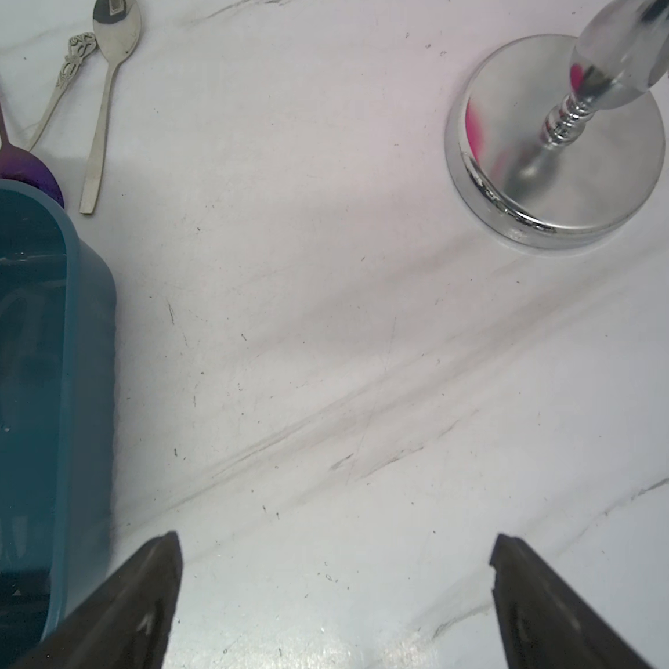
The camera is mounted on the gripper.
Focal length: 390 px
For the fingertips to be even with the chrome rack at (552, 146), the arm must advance 23.2 cm.
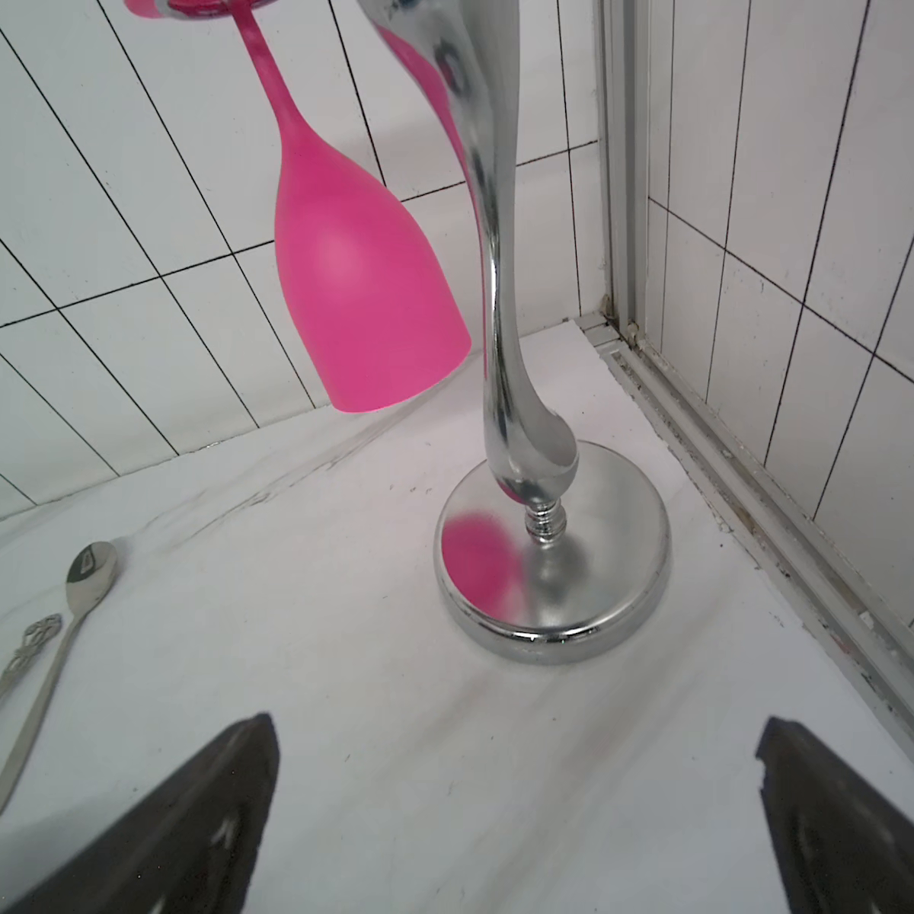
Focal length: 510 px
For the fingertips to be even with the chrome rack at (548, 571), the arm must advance 17.4 cm.
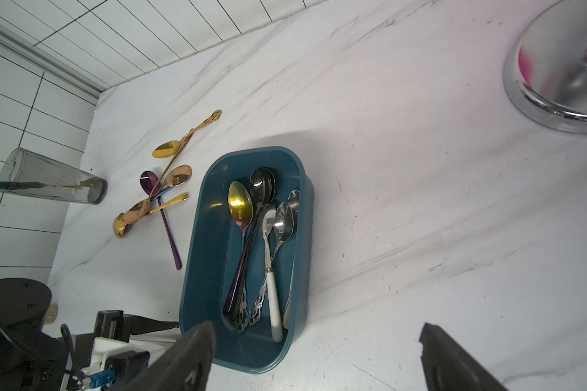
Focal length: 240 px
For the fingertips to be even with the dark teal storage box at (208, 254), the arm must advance 20.8 cm.
